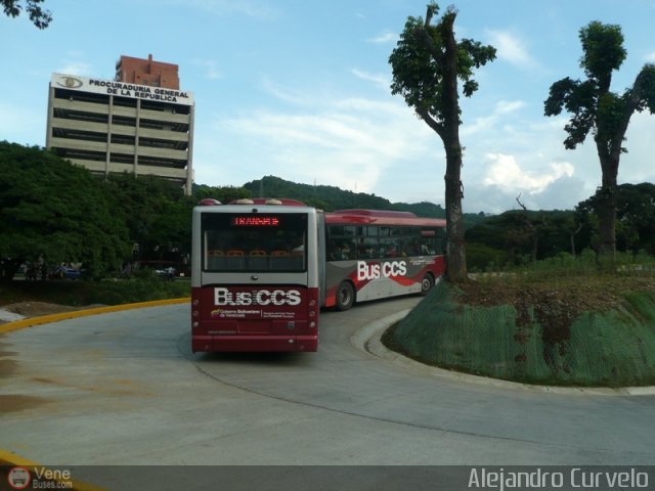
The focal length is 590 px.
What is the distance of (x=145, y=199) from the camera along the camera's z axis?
2184 inches

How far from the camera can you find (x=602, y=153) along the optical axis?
17.5 meters

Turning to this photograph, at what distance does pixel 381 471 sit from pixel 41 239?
897 inches

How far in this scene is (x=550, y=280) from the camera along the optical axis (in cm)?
1370

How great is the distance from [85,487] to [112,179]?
183ft

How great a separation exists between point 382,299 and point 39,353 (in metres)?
12.8

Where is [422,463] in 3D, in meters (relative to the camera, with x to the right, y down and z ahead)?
(0.91, 2.10, 5.65)

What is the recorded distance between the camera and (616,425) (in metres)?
7.88

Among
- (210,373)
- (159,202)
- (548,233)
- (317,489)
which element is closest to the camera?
(317,489)

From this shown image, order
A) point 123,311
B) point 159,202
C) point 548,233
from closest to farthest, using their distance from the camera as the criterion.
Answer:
point 123,311, point 548,233, point 159,202

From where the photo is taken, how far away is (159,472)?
5.21 meters

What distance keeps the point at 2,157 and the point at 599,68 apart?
2453 centimetres

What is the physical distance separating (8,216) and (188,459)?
75.2 feet

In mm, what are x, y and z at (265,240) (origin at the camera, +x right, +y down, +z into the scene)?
(-1153, -86, 10930)

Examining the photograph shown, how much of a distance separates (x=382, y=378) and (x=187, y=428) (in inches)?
181

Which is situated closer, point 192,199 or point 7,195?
point 7,195

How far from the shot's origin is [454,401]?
886 cm

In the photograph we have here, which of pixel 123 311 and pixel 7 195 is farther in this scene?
pixel 7 195

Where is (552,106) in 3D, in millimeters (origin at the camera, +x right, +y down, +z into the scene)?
(6918, -4271, 18078)

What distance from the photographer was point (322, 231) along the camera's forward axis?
15.2m

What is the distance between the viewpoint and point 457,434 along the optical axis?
687 cm

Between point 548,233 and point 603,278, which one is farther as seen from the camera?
point 548,233

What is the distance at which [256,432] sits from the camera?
260 inches
